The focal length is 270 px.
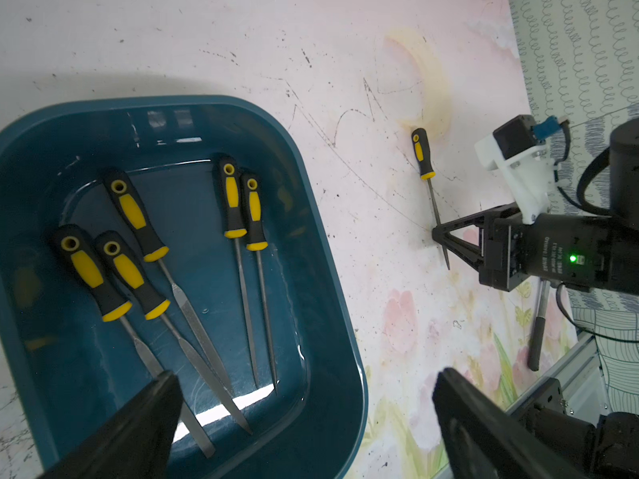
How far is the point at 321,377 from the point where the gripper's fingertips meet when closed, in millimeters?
147

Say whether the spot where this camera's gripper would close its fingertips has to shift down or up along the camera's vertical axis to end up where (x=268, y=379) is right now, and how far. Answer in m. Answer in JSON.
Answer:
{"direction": "down", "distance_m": 0.062}

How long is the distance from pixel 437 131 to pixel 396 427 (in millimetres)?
356

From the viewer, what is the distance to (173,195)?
0.201m

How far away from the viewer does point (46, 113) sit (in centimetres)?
11.8

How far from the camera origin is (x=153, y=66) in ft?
0.671

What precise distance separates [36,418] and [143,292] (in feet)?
0.246

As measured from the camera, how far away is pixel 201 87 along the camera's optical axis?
22.3 centimetres

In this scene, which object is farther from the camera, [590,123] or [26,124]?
[590,123]

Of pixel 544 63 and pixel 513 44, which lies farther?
pixel 544 63

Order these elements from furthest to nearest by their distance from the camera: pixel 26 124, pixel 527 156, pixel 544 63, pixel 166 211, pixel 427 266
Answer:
pixel 544 63 > pixel 427 266 > pixel 527 156 > pixel 166 211 > pixel 26 124

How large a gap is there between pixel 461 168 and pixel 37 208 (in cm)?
46.5

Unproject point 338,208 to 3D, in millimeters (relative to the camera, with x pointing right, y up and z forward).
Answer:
(19, 31, 285)

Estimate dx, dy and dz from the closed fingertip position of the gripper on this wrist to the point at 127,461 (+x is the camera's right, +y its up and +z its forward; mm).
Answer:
(-46, -6, -27)

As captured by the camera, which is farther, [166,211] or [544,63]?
[544,63]

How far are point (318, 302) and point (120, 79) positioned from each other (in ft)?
0.712

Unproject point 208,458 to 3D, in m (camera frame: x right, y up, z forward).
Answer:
(-0.081, -0.150, 0.196)

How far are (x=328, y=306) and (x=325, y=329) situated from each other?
22 millimetres

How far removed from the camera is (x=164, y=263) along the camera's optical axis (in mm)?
192

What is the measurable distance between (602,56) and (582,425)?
0.603 m

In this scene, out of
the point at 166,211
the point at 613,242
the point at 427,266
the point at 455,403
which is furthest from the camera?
the point at 427,266

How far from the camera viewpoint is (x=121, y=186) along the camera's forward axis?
0.176 metres

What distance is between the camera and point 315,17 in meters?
0.294

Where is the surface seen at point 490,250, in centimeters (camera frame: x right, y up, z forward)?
(16.8, -1.0, 27.3)

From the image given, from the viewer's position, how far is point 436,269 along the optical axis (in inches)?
14.06

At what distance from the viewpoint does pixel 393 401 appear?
11.71 inches

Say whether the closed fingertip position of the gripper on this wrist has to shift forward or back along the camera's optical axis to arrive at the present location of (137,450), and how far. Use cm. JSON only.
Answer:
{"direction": "back", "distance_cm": 2.3}
